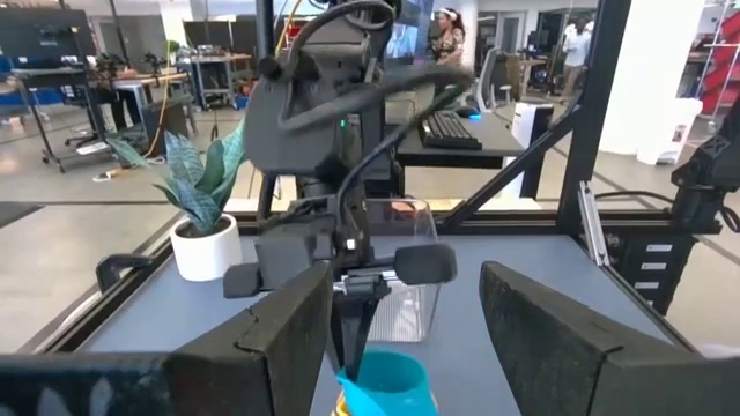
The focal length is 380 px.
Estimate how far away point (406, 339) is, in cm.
44.7
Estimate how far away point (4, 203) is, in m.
2.96
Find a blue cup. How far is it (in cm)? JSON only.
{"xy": [384, 399], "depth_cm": 27.3}
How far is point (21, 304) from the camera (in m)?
1.81
